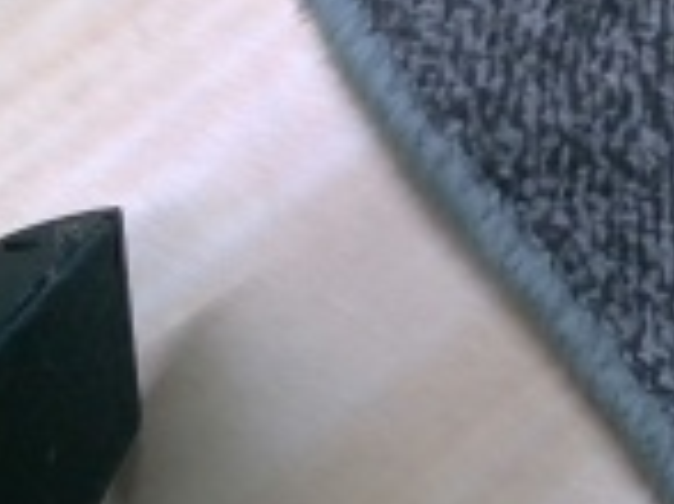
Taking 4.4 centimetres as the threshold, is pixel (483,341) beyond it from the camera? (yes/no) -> Yes
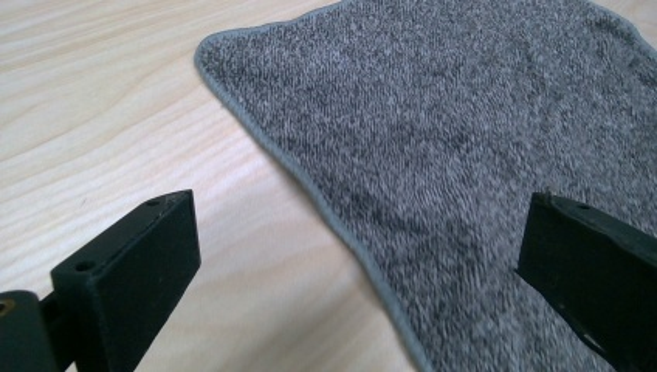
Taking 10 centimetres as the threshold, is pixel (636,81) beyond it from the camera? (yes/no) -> Yes
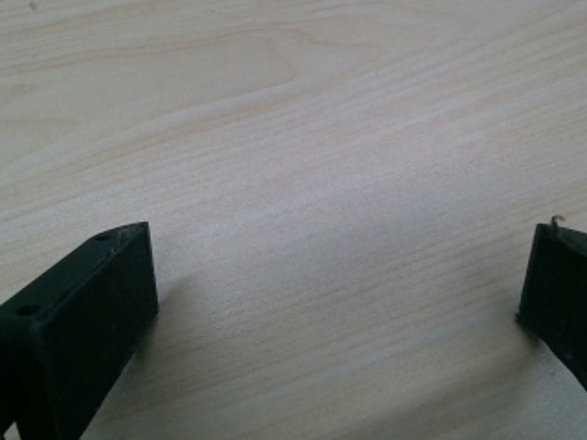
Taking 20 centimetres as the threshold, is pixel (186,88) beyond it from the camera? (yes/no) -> No
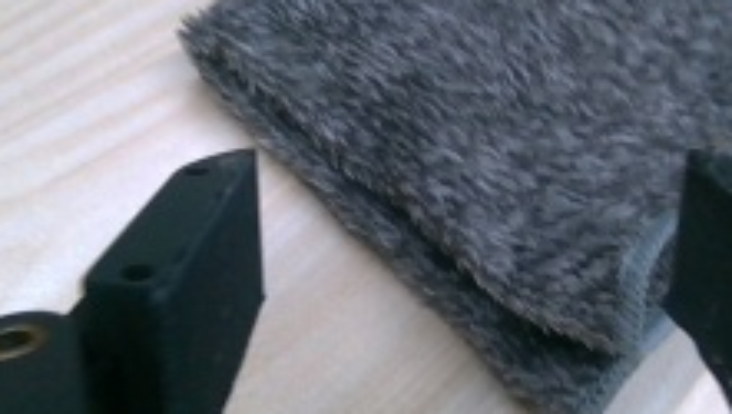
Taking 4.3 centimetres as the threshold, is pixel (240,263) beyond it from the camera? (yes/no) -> Yes
